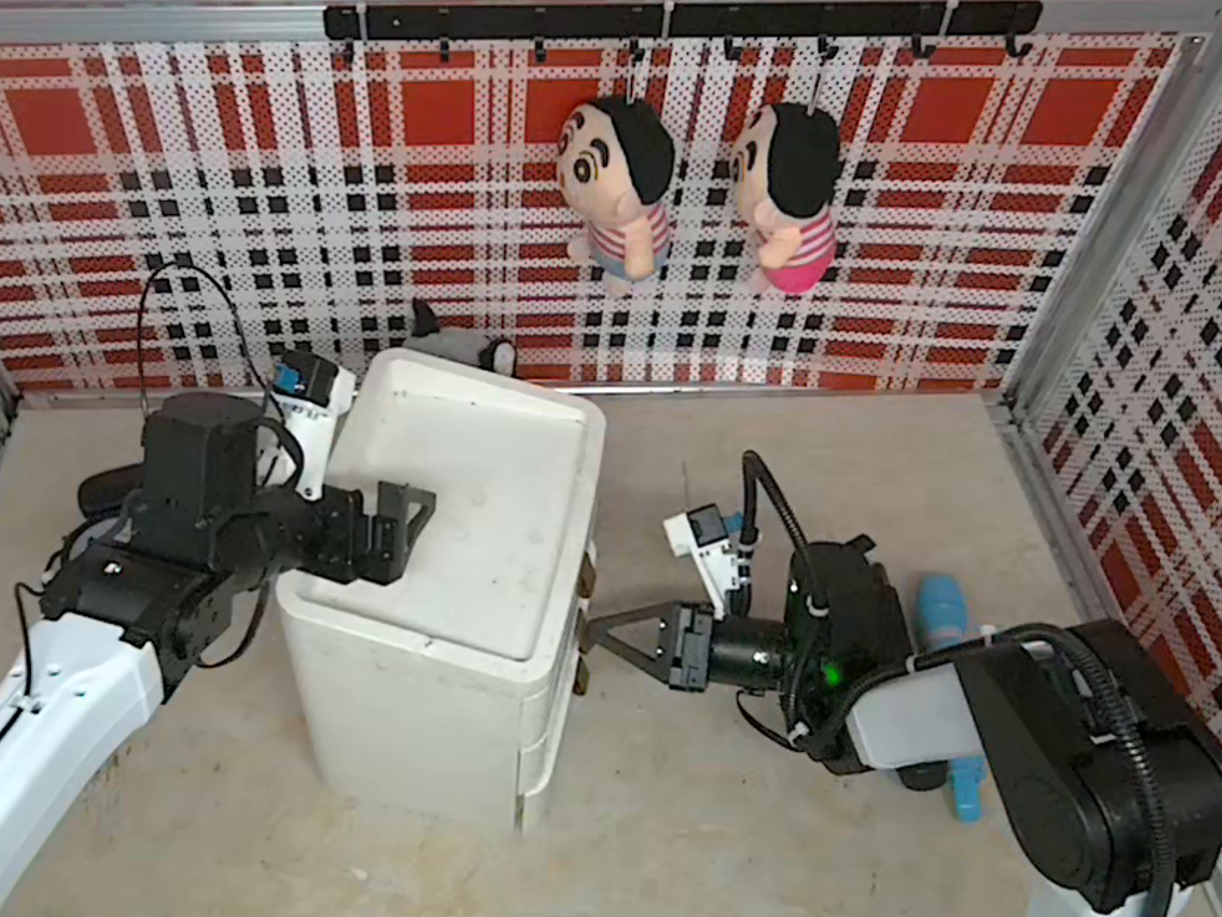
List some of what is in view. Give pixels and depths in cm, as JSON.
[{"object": "white three-drawer cabinet", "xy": [447, 686], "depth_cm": 73.3}, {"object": "boy doll striped shirt", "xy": [616, 157], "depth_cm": 92.7}, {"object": "black hook rail", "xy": [541, 22], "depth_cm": 90.5}, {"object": "boy doll pink shirt", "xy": [790, 159], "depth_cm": 94.9}, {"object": "grey plush toy", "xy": [493, 351], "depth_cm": 97.4}]
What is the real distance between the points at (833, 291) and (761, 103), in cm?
27.0
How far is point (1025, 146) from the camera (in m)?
1.039
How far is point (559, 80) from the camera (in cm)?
98.8
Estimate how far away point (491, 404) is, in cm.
89.6
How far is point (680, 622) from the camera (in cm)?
86.1
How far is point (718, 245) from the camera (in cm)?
115.0
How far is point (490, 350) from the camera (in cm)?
97.6
